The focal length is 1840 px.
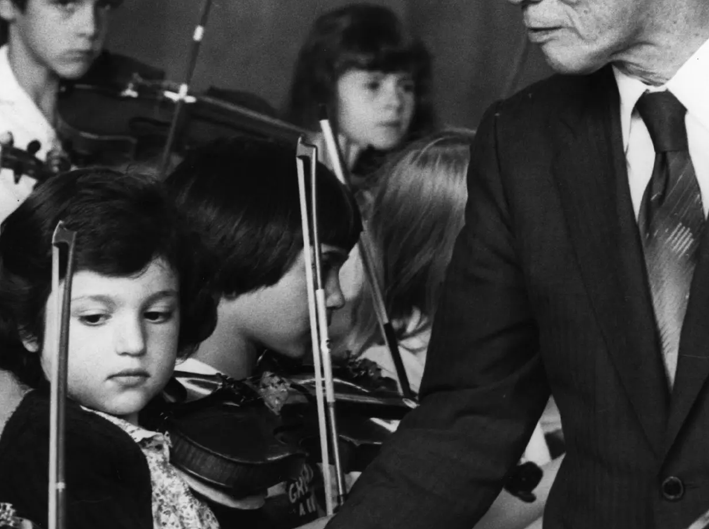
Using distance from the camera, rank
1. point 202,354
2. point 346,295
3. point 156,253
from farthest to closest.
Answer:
point 346,295, point 202,354, point 156,253

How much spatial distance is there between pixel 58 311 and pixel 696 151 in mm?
781

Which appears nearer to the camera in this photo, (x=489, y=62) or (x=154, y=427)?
(x=154, y=427)

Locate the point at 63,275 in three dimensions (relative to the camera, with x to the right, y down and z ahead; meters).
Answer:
(-0.34, 0.01, 2.13)

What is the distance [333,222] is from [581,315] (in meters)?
1.09

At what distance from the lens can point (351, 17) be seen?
408cm

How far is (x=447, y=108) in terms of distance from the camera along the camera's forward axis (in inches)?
169

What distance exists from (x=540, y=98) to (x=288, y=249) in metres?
0.88

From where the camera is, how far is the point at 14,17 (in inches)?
139

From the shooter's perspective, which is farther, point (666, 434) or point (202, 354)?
point (202, 354)

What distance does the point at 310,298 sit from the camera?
2835 millimetres

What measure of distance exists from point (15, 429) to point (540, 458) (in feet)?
5.17

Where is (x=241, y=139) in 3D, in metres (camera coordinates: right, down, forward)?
(-0.20, -0.22, 3.28)

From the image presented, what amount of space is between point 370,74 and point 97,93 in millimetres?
736

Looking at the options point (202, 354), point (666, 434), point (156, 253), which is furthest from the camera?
point (202, 354)

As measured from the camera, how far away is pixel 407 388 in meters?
3.48

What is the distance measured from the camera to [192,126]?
3798mm

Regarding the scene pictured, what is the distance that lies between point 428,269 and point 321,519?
1078 millimetres

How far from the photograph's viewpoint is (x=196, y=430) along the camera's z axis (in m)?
2.66

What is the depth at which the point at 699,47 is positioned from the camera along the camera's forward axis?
7.09 ft

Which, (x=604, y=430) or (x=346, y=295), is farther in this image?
(x=346, y=295)

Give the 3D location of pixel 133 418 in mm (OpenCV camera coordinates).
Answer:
(-314, 220, 2621)

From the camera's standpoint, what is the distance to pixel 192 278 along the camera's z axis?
2667 millimetres
